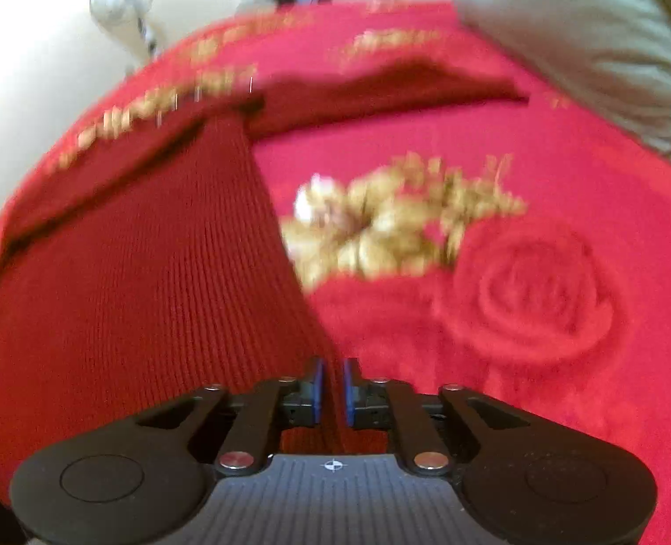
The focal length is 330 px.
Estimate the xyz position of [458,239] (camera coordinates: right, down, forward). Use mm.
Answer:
(90, -25, 232)

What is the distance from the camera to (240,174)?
11.29 inches

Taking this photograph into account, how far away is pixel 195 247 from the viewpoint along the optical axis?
0.803 feet

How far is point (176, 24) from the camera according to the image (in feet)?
4.907

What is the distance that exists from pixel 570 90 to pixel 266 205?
557 millimetres

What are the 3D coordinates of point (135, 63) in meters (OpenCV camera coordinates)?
(-1.348, -1.442, 1.606)

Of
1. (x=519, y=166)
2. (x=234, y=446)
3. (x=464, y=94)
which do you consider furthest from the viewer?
(x=464, y=94)

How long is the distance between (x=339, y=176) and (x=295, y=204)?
0.164 ft

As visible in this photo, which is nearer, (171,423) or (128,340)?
(171,423)

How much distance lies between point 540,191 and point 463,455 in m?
0.278

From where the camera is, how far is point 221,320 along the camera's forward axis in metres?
0.200

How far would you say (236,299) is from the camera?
20.9 centimetres

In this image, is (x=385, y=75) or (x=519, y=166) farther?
(x=385, y=75)

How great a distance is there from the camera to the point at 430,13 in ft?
2.541

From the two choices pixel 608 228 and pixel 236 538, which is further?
pixel 608 228

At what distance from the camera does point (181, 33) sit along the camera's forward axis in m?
1.560

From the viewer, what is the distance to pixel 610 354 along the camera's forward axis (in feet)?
0.534

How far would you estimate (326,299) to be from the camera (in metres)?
0.215

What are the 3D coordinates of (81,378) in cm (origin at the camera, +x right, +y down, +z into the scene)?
(-19.2, 7.7, 18.5)

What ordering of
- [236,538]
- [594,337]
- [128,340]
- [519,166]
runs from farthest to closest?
1. [519,166]
2. [128,340]
3. [594,337]
4. [236,538]

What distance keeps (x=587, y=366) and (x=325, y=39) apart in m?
0.762

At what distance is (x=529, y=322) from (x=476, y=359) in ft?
0.154

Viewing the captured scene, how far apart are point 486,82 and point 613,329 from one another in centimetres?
37.2
